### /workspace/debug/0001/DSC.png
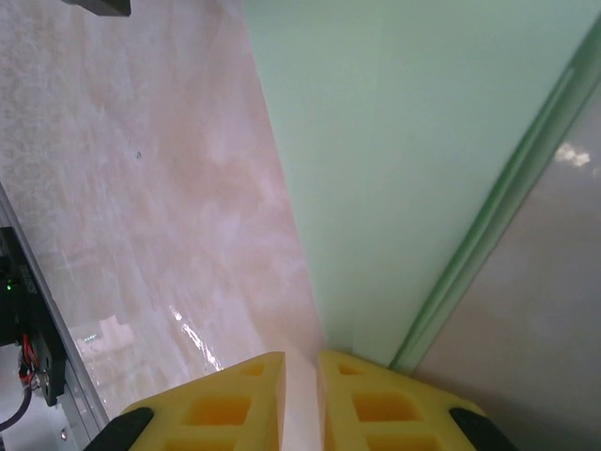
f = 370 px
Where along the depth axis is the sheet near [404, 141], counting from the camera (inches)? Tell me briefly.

About 3.0 in.

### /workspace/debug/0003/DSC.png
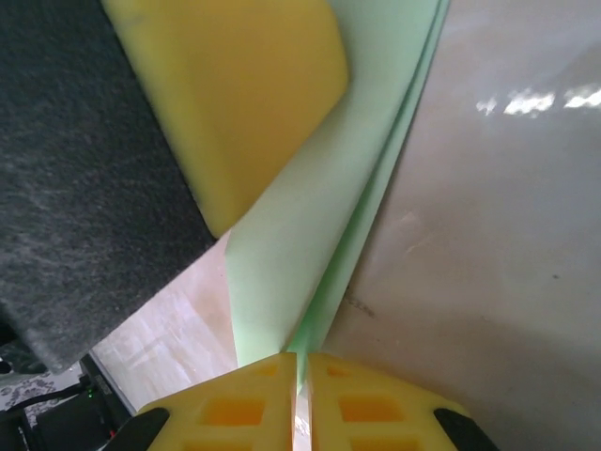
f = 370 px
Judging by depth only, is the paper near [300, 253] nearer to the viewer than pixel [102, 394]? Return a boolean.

True

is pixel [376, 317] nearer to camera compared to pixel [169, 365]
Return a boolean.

True

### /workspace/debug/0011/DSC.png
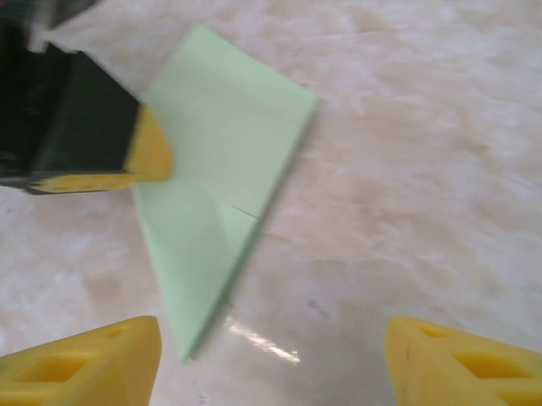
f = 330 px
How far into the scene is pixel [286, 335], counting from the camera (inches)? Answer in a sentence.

The camera is 7.4 in from pixel [286, 335].

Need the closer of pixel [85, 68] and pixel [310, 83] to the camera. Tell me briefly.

Pixel [85, 68], I think.

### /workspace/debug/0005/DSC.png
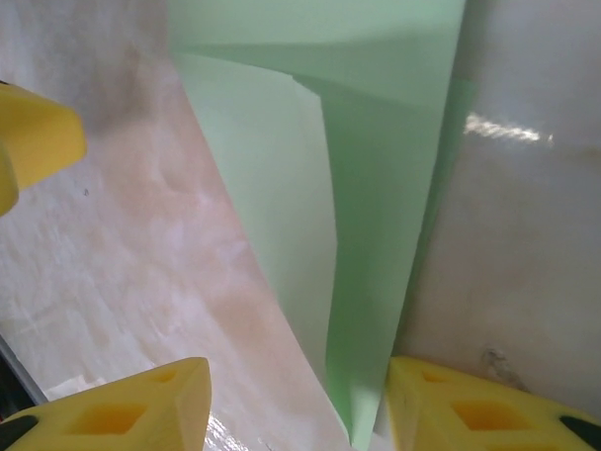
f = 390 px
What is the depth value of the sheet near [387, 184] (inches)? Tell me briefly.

Maybe 3.5 in.

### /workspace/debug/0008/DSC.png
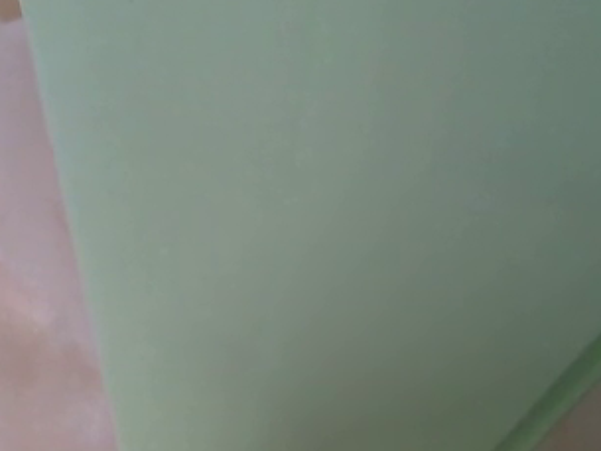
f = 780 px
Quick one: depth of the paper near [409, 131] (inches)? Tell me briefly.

About 2.9 in from the camera.

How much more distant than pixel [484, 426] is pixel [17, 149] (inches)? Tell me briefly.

0.8 in.

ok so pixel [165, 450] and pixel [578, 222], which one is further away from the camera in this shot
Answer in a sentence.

It would be pixel [165, 450].

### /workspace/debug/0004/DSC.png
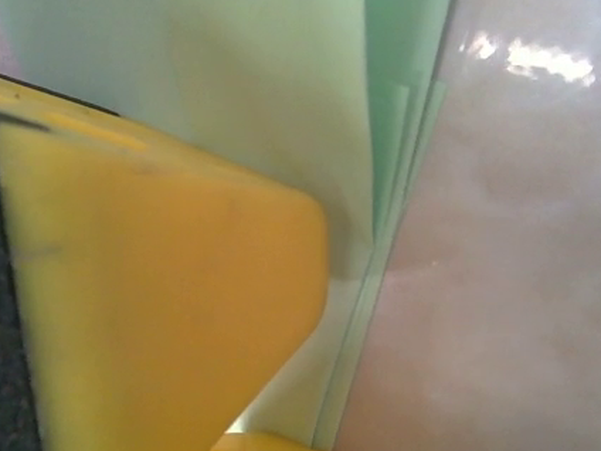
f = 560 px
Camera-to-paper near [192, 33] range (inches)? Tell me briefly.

Roughly 3.1 in.

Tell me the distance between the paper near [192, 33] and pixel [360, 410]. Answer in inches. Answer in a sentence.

That's roughly 2.3 in.

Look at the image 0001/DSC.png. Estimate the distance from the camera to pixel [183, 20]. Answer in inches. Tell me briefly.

Maybe 4.9 in.

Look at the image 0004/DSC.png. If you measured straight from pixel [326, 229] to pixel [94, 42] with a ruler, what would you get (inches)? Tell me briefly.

Roughly 2.1 in.

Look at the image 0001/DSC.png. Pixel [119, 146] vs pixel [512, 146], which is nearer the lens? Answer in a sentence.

Pixel [512, 146] is nearer the lens.

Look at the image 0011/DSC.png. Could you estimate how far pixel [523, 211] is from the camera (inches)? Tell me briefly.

8.1 in, roughly.

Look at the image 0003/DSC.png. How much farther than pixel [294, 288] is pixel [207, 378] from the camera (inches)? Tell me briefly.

3.1 in behind.

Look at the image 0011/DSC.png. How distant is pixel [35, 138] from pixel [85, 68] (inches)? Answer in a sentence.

I get 1.3 in.

